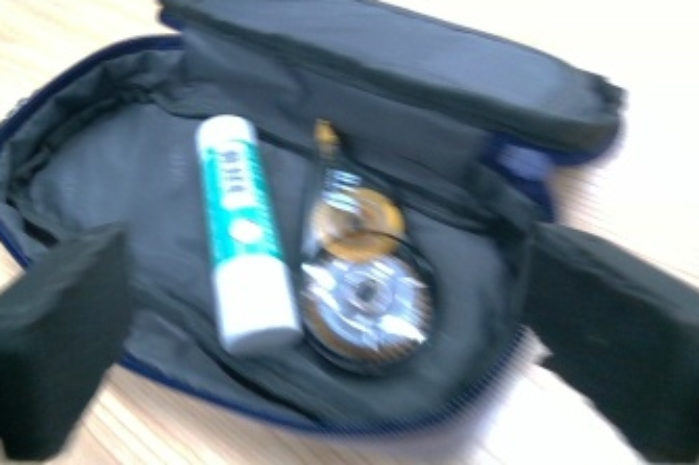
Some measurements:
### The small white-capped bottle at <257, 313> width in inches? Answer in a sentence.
A gripper closing on the small white-capped bottle at <257, 313> needs an opening of about 0.9in.

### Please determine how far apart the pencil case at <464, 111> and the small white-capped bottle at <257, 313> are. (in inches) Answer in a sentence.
Measured point to point, the pencil case at <464, 111> and the small white-capped bottle at <257, 313> are 3.8in apart.

